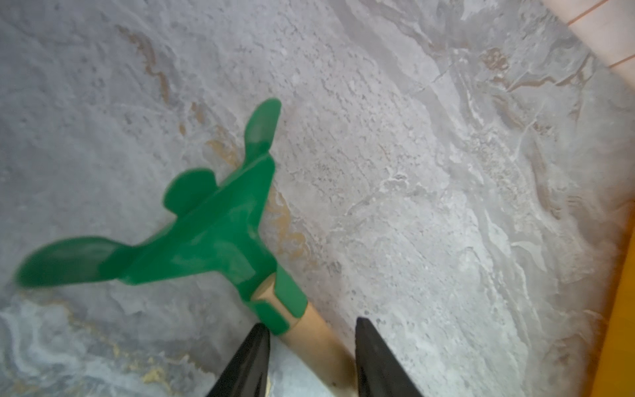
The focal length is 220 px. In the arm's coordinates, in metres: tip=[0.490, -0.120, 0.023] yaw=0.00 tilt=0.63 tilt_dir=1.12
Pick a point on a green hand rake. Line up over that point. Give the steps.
Green hand rake: at (213, 234)
Spot straight below the gripper: (312, 328)
Offset right in the picture ≈ -0.040 m
Offset up in the picture ≈ 0.038 m
Picture right, in the arm's axes = (cos(yaw), sin(yaw)) = (cos(0.00), sin(0.00)) = (1.000, 0.000)
Picture up, in the arm's axes = (-sin(yaw), cos(yaw)) = (0.000, 1.000)
Move = offset right × picture right + offset up × picture up = -0.040 × (1.000, 0.000) + 0.038 × (0.000, 1.000) = (-0.040, 0.038) m
Target = tip + move = (0.490, -0.120) + (-0.040, 0.038) = (0.450, -0.082) m
Distance to move = √((-0.040)² + 0.038²) = 0.055 m
Lined up already (within 0.02 m)? 0.055 ≥ 0.02, so no
